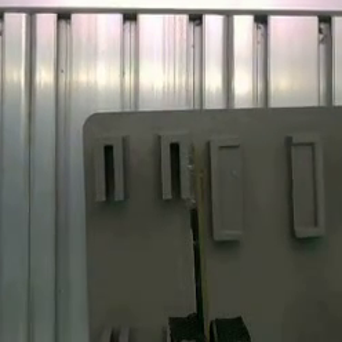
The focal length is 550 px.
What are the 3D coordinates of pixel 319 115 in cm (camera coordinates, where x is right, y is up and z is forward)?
(8.8, 3.4, 32.3)

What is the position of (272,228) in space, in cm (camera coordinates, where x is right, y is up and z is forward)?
(6.0, -3.3, 32.4)

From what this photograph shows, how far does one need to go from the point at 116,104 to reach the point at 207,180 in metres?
0.071

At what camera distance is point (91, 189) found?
32.1cm

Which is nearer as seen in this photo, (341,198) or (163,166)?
(163,166)

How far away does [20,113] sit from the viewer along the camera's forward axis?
12.82 inches

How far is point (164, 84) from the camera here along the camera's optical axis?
32.7 centimetres

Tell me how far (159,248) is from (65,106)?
10.2 centimetres

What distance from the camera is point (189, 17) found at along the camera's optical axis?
32.9 centimetres

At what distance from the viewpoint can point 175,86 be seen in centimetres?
32.8

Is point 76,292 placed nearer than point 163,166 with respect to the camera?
No

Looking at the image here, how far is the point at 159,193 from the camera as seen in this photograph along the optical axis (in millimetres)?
321

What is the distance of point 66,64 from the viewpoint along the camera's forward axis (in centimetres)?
32.8

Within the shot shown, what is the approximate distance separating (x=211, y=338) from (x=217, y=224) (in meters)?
0.164

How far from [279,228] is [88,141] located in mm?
123

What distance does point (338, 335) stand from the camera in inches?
12.93
